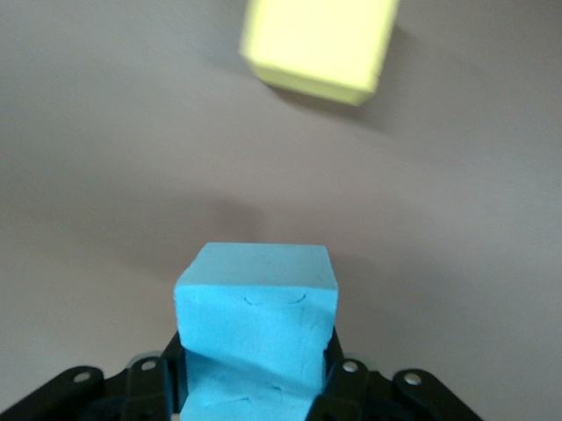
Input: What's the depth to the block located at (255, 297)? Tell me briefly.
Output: Approximately 11.8 centimetres.
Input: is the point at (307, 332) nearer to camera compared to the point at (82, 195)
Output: yes
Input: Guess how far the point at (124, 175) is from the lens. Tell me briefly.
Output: Looks like 25.0 centimetres.
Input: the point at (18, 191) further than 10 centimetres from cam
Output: yes
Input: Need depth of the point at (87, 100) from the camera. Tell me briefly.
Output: Roughly 24.1 centimetres from the viewpoint.
